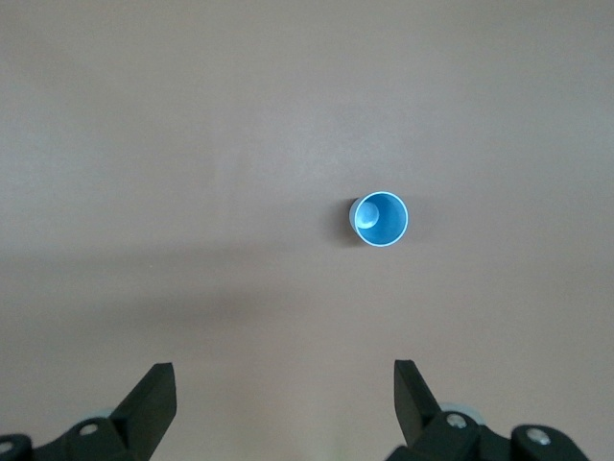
Operator: How far away from the viewer does the spot at pixel (x=152, y=144) sit?
Robot: Around 59.7 centimetres
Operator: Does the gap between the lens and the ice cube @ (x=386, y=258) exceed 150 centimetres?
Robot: No ice cube in this image
Operator: How far off is the spot at pixel (x=295, y=297) from the cup @ (x=382, y=219)?
Robot: Around 19.9 centimetres
Operator: Could you estimate how far the spot at pixel (x=130, y=430) is from the camera?
Robot: Around 11.5 centimetres
